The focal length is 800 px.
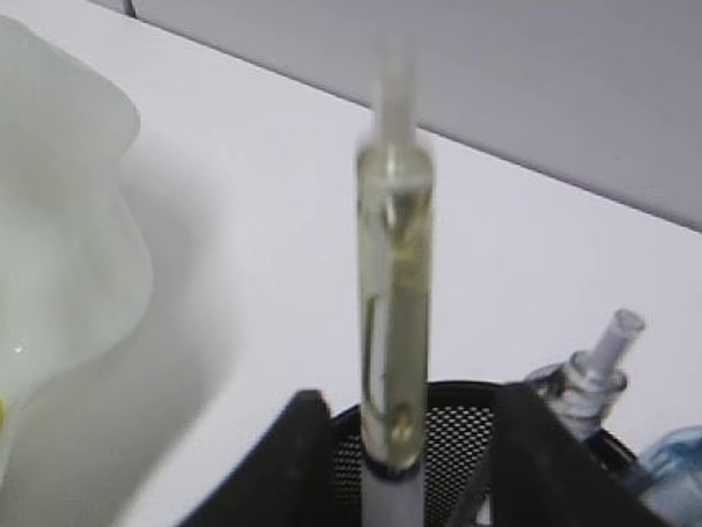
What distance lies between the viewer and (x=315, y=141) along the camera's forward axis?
30.7cm

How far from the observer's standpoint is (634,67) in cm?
26.1

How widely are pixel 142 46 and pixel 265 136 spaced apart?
2.86 inches

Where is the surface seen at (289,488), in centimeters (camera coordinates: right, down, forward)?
(-0.7, 2.5, 9.0)

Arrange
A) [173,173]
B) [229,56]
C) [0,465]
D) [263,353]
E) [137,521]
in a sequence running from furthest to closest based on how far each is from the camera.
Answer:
[229,56] → [173,173] → [263,353] → [137,521] → [0,465]

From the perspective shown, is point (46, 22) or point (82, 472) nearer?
point (82, 472)

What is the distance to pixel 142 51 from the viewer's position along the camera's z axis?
1.108ft

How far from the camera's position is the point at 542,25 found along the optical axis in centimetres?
26.8

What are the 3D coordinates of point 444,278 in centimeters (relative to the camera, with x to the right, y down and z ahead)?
(3.2, 0.5, 27.5)

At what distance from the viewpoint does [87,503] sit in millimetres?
230

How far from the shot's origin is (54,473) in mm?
235

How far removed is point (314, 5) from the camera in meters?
0.315

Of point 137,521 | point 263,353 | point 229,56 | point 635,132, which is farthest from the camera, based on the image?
point 229,56

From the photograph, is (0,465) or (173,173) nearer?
(0,465)

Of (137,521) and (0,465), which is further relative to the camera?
(137,521)

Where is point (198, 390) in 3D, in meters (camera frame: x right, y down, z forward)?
(-0.046, 0.039, 0.247)

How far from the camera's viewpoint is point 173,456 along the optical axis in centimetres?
23.6

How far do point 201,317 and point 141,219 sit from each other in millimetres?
49

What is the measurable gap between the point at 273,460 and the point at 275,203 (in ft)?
0.662

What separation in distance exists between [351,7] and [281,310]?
4.77 inches

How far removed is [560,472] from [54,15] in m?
0.339

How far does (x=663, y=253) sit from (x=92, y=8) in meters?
0.261

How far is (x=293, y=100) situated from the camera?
12.53 inches
